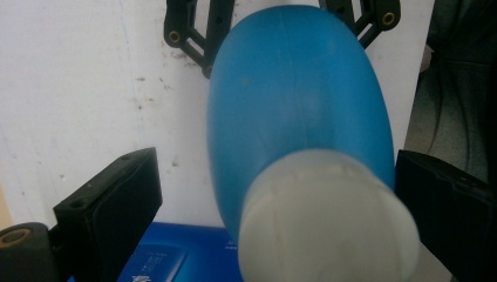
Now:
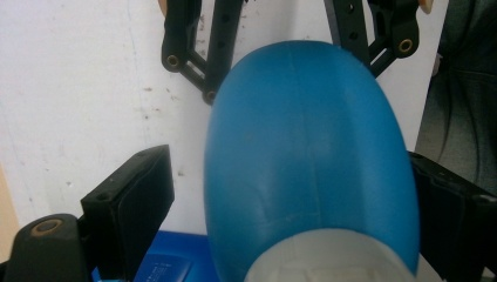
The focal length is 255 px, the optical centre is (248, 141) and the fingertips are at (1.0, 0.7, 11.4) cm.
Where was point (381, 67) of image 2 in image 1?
[368, 40]
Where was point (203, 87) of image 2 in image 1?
[202, 64]
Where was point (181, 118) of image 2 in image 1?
[174, 107]
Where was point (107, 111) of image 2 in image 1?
[99, 101]
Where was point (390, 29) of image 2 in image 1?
[374, 4]
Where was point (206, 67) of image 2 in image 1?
[205, 43]
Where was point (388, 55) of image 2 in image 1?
[374, 29]
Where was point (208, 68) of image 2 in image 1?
[206, 44]
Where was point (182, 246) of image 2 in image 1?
[177, 236]
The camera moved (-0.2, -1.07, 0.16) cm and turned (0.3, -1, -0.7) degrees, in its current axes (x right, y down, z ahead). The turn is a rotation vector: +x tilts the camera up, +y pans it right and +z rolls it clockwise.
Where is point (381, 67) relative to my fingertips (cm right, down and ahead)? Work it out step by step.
Match in image 1: (368, 40)
Lens distortion: small
Corrected for the turn = (368, 40) rotated by (-0.3, 1, 0.7) degrees = (374, 42)
Shift in y = 42 - 67 = -25 px
Pixels from centre = 42 - 141 = -99 px
Depth = (focal length * move down - pixels from centre * move ahead) / shift = (255 * (-1.07) - (-99) * 0.16) / (-25) = (-272.85 - (-15.84)) / (-25) = -257.01 / (-25) = 10.3 cm
Right of the camera = (x - centre x) * depth / focal length = (381 - 248) * 10.3 / 255 = 5.4 cm
Down from the camera = (y - centre y) * depth / focal length = (67 - 141) * 10.3 / 255 = -3.0 cm
From the fingertips = (right, down, depth) - fingertips = (5.4, -3.0, 10.3) - (1.0, 0.7, 11.4) = (4.4, -3.7, -1.1) cm
Between the fingers? no
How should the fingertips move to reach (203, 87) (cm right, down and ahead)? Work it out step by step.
Match in image 1: (202, 64)
Lens distortion: small
Corrected for the turn = (202, 64) rotated by (-0.3, 1, 0.7) degrees = (208, 65)
Shift in y = 65 - 87 = -22 px
Pixels from centre = 65 - 141 = -76 px
Depth = (focal length * move down - pixels from centre * move ahead) / shift = (255 * (-1.07) - (-76) * 0.16) / (-22) = (-272.85 - (-12.16)) / (-22) = -260.69 / (-22) = 11.8 cm
Right of the camera = (x - centre x) * depth / focal length = (203 - 248) * 11.8 / 255 = -2.1 cm
Down from the camera = (y - centre y) * depth / focal length = (87 - 141) * 11.8 / 255 = -2.5 cm
From the fingertips = (right, down, depth) - fingertips = (-2.1, -2.5, 11.8) - (1.0, 0.7, 11.4) = (-3.1, -3.2, 0.4) cm
Between the fingers? no
